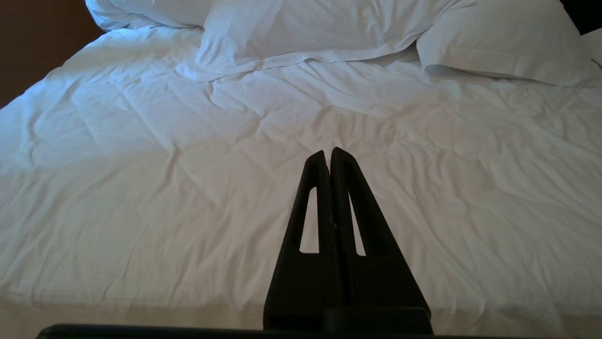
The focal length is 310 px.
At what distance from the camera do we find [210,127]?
66.2 centimetres

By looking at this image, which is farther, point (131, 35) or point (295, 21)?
point (131, 35)

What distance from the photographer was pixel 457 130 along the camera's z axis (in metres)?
0.632

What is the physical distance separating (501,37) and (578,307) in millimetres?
621

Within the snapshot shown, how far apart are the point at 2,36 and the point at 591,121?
7.734 ft

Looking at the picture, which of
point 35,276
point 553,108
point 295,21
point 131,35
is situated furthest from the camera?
point 131,35

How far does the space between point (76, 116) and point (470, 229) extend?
0.849 m

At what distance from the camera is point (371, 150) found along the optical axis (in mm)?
598

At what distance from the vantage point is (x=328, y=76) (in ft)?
2.687

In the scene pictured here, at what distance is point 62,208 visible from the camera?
50.7cm

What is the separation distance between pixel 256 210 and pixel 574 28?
0.935 metres

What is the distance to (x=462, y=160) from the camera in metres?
0.567

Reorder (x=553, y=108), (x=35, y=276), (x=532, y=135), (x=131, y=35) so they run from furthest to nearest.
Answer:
(x=131, y=35), (x=553, y=108), (x=532, y=135), (x=35, y=276)

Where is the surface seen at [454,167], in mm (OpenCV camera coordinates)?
(282, -7, 553)

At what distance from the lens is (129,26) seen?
3.660 feet

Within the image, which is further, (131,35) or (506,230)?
(131,35)

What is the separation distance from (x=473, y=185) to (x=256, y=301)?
406 mm

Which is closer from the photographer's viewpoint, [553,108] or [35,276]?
[35,276]

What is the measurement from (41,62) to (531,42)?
7.232 ft

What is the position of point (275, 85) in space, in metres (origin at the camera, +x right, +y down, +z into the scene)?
(-0.066, -0.223, 0.790)

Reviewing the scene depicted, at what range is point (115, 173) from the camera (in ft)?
1.842

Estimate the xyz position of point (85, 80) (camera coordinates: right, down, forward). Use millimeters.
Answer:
(-599, -252, 830)

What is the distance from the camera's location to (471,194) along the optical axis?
505mm
